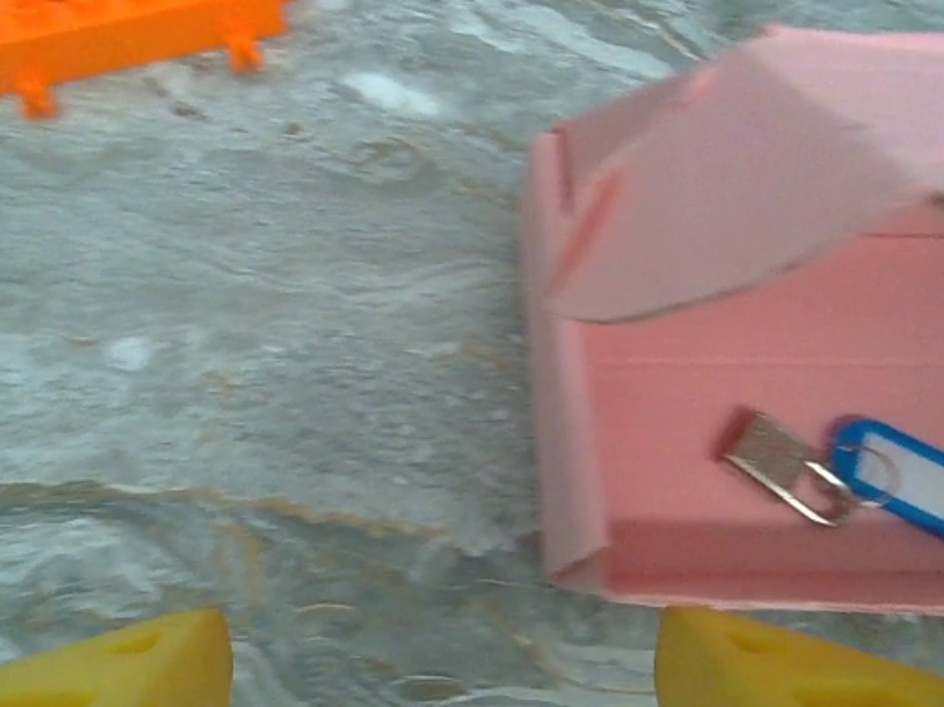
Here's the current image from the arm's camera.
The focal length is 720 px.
How far must the jaws travel forward to reach the level of the box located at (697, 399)? Use inches. Answer: 4.1
How far must the jaws travel forward to reach the level of the blue key tag? Use inches. Answer: 3.4
Which way is the box from the fingertips, left or right, and how far? Use inches. Answer: 2.7 right
The blue key tag, relative to the gripper: left side or right side? Answer: right
